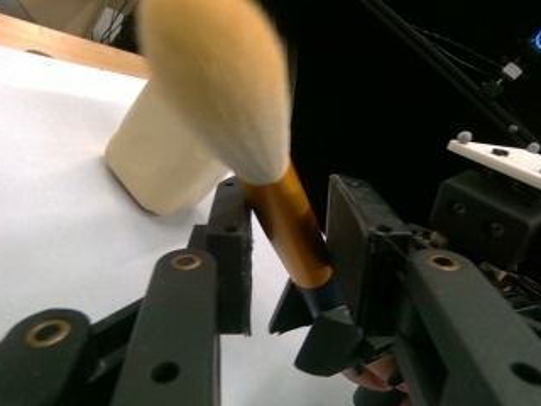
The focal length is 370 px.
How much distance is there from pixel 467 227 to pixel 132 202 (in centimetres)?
24.6

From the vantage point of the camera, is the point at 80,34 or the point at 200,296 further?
the point at 80,34

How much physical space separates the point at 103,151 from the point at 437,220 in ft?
0.905

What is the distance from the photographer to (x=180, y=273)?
0.226 feet

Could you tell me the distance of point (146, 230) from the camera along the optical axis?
29.4 centimetres

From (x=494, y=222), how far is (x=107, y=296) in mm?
220

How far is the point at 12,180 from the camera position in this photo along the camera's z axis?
0.781 ft

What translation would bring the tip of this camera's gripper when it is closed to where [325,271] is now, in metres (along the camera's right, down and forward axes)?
(0.013, 0.020, 0.010)

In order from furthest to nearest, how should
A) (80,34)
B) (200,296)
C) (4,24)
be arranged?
(80,34) > (4,24) > (200,296)

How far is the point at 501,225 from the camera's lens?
0.552 feet

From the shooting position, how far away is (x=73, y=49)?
1.491 ft

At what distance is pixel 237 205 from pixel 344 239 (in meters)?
0.029

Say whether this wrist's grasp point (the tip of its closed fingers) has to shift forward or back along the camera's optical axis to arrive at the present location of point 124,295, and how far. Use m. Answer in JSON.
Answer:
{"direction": "forward", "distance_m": 0.127}

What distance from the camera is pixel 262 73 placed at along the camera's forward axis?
3.09 inches

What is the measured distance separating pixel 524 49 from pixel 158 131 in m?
1.094

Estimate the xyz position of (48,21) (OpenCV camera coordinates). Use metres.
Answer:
(-1.057, -0.864, 1.681)

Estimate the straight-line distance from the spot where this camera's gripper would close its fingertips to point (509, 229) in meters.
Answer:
0.115

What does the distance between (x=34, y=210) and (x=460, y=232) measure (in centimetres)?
25.4

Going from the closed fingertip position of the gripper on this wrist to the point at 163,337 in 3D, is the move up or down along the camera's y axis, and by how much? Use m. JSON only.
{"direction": "down", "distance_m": 0.018}

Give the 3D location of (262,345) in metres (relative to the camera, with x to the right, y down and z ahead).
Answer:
(-0.007, 0.116, 0.297)

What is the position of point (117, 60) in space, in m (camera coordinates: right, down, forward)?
(-0.219, -0.204, 0.513)

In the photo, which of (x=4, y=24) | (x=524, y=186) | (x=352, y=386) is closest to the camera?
(x=524, y=186)

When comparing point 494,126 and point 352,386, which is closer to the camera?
point 352,386

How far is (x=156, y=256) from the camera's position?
0.926 ft

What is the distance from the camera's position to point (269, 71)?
7.9 centimetres

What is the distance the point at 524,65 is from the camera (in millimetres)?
999

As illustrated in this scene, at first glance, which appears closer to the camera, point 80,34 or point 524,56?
point 524,56
